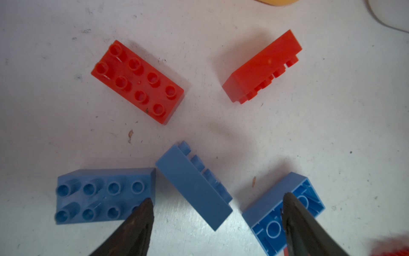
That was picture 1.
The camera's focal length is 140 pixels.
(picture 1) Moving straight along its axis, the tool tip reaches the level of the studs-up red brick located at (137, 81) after 0.05 m.
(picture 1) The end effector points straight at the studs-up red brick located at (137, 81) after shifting 0.05 m to the left and 0.07 m up.
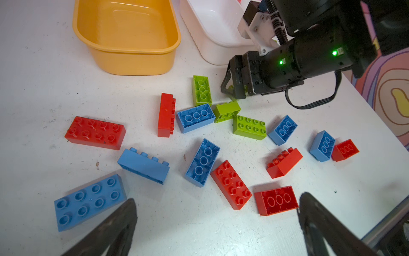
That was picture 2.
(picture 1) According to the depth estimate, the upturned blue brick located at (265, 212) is 0.08 m from the camera.
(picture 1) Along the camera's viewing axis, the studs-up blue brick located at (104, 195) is 0.11 m out.
